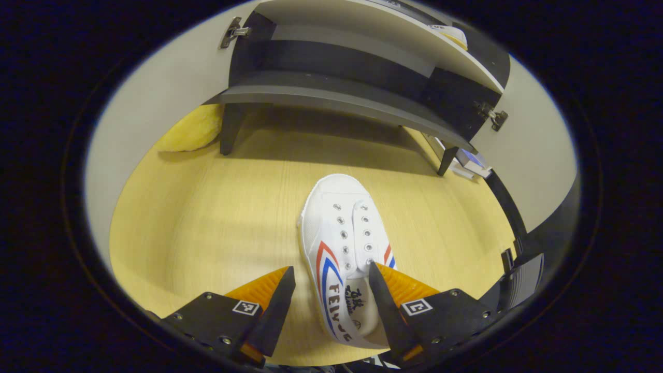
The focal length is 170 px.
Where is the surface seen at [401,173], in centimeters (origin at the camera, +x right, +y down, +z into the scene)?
(13.9, -3.2, 30.7)

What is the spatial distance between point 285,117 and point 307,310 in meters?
0.387

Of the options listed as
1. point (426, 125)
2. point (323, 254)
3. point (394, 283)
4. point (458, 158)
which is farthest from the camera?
point (458, 158)

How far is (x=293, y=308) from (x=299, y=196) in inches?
6.22

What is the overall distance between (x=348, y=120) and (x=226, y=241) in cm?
39.6

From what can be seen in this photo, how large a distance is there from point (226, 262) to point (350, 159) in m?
0.261

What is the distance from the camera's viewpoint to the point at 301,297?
13.3cm

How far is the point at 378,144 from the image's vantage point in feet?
1.153

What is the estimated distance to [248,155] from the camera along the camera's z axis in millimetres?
237

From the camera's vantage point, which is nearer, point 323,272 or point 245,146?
point 323,272

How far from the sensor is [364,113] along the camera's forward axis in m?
0.180

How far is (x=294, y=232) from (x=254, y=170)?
0.394ft

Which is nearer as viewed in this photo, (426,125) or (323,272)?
(323,272)

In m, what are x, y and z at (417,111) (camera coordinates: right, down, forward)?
(0.166, -0.167, 0.256)

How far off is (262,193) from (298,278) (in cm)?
12.8

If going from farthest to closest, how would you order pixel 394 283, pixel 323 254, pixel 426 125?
pixel 426 125 → pixel 323 254 → pixel 394 283

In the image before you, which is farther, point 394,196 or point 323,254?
point 394,196

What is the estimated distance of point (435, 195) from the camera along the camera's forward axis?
0.967 feet

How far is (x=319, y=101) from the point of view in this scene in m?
0.162

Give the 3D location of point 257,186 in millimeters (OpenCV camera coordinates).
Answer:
(-100, -1, 207)

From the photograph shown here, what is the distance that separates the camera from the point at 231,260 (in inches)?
5.44

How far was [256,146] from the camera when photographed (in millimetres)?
251

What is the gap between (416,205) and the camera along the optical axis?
0.260 m
